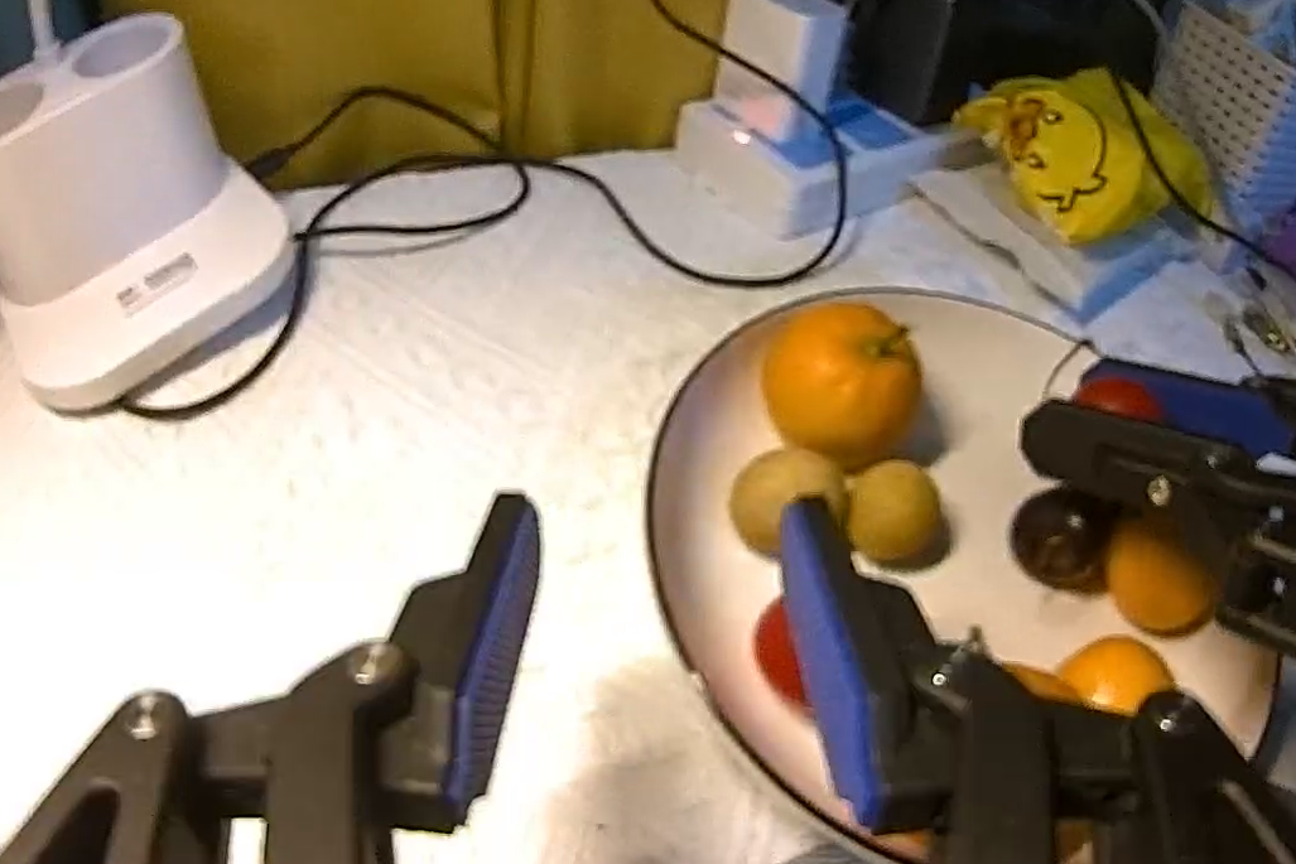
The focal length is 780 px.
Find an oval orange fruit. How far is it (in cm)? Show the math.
Position in the image: (844, 380)
Opposite edges: (770, 347), (916, 412)
Apparent size = √((916 − 770)² + (412 − 347)²) = 160 px
Real size ≈ 4.1 cm
Depth = focal length × real size / apparent size = 780 × 4.1 / 160 = 20.0 cm
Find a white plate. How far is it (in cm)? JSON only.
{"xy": [991, 362], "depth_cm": 22.8}
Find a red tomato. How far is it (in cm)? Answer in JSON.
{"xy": [767, 642], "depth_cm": 14.4}
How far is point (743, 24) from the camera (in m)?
0.28
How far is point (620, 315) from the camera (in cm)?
24.8
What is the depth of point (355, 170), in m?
0.29
